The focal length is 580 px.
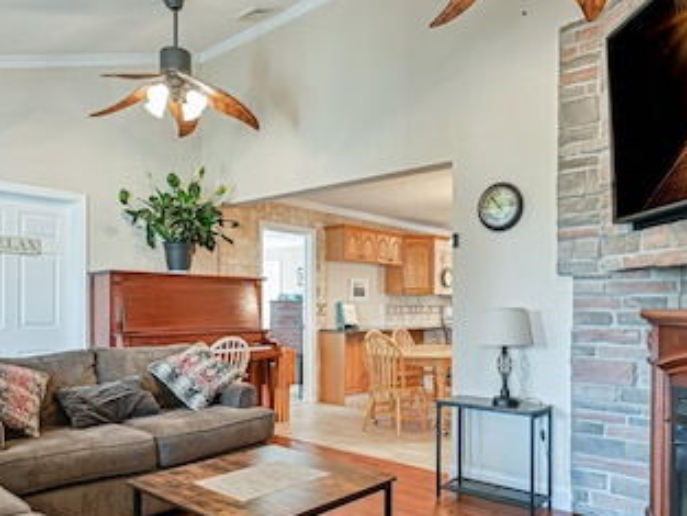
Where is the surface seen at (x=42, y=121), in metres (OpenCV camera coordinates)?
(-2.36, -1.05, 4.69)

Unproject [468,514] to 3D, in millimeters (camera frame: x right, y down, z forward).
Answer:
(672, 1387, 3013)

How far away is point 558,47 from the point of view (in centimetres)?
334

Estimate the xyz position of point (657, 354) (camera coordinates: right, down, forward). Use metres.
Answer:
(1.27, 0.40, 2.33)

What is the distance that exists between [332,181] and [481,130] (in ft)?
4.17

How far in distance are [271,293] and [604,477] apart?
221 inches

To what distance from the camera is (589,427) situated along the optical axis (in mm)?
3063

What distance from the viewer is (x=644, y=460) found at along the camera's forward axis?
112 inches

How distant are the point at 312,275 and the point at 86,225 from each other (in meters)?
2.66

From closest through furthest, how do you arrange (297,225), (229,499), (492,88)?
1. (229,499)
2. (492,88)
3. (297,225)

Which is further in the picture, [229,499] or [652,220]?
[652,220]

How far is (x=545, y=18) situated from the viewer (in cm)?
341

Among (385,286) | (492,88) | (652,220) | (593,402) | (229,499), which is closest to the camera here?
(229,499)

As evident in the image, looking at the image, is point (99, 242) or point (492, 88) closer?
point (492, 88)

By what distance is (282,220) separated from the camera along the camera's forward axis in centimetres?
646

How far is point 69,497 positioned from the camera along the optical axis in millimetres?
2590

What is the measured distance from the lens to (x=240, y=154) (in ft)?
17.3

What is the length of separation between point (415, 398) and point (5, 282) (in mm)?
3469

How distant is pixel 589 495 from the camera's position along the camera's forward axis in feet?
9.91

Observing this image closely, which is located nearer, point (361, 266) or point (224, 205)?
point (224, 205)

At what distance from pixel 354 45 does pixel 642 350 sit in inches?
114

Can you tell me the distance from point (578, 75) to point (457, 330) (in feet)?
5.27

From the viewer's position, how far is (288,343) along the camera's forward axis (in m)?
7.39
